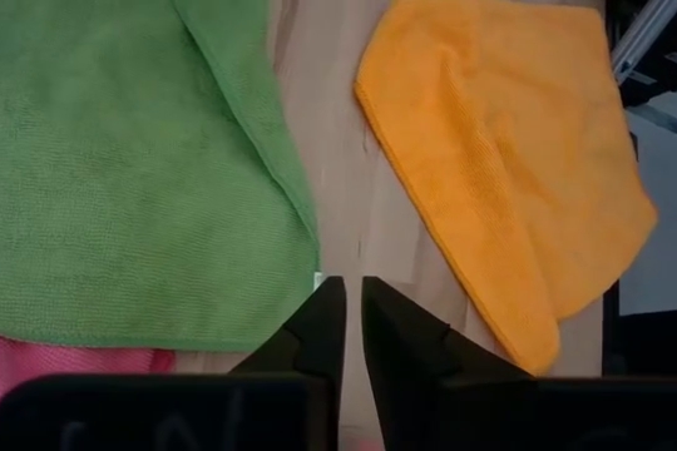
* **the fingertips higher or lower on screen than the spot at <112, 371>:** higher
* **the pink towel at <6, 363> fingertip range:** 17.6 cm
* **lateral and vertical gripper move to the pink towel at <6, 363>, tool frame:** left 15.4 cm, then down 6.5 cm
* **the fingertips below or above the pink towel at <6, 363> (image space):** above
